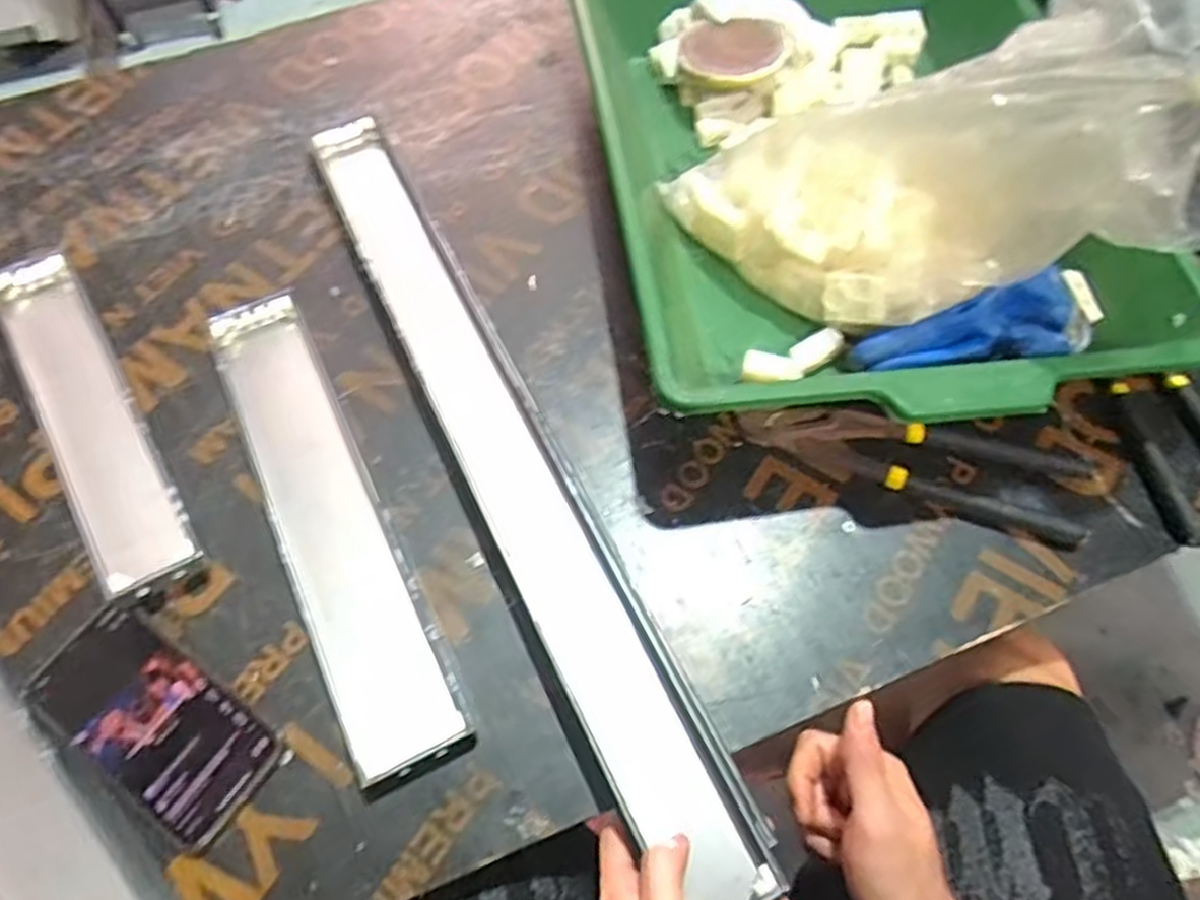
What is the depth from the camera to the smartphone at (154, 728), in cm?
48.8
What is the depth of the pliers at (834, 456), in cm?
55.5
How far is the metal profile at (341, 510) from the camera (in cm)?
55.3
